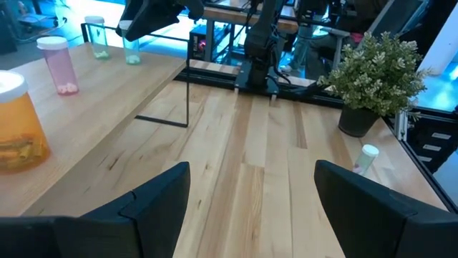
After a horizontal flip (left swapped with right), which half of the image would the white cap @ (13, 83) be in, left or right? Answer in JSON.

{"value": "right"}

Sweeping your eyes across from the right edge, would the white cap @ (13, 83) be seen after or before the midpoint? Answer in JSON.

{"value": "after"}

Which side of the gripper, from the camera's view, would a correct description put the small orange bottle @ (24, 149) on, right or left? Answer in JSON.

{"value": "left"}

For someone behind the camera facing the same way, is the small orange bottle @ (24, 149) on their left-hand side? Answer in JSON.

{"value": "yes"}

